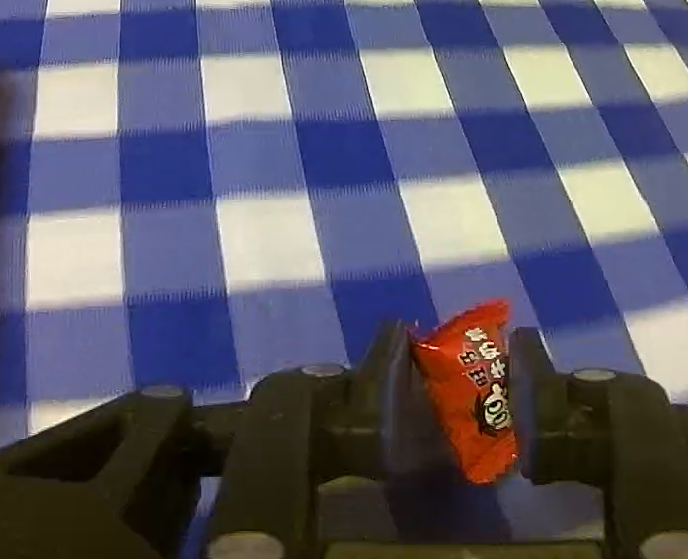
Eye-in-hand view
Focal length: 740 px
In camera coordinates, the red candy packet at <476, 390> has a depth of 0.15 m.
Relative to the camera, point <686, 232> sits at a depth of 0.23 m.
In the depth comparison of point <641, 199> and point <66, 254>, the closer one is point <66, 254>.
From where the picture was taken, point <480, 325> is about 0.15 m away.
